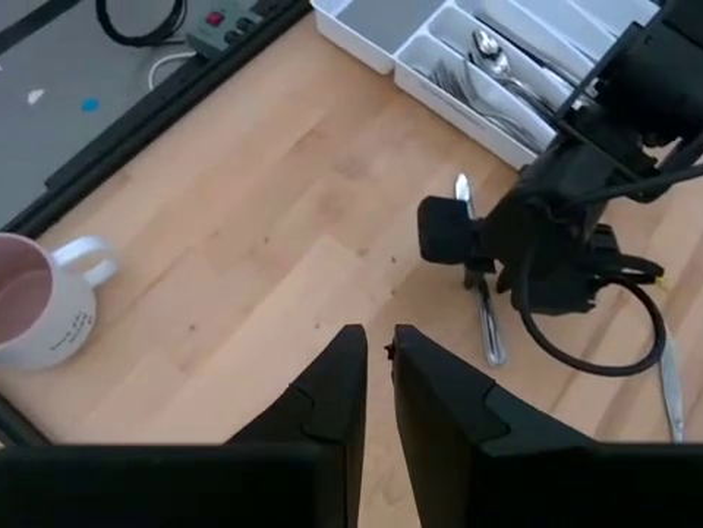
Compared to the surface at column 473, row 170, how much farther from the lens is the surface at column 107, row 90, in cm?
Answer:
94.4
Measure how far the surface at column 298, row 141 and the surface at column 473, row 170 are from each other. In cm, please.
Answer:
20.1
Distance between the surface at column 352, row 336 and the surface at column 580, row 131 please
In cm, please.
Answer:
26.4
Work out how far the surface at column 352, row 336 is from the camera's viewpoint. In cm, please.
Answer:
10.0
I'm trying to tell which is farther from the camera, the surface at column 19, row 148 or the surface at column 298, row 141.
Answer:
surface at column 19, row 148
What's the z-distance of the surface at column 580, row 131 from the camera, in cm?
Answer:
29.9
